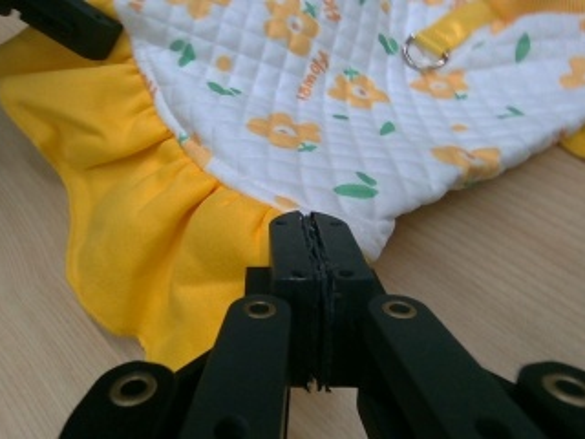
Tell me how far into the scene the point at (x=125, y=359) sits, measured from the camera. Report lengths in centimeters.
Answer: About 16.0 centimeters.
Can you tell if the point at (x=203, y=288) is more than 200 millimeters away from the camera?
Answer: No.
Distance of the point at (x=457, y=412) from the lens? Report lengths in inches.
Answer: Roughly 1.9 inches.
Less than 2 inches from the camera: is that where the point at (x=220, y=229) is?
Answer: No.
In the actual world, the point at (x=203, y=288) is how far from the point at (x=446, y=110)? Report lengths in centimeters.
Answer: They're about 15.2 centimeters apart.
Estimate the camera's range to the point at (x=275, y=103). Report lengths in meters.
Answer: The point at (x=275, y=103) sits about 0.180 meters away.
